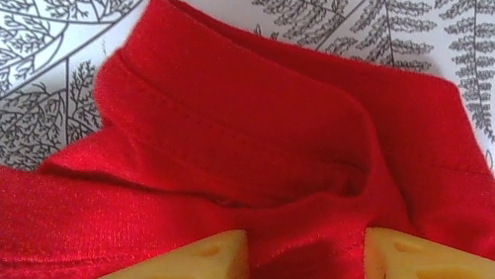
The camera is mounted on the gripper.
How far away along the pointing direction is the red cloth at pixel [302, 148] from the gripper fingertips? roughly 0.6in
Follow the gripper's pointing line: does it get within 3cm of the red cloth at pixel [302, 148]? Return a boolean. true
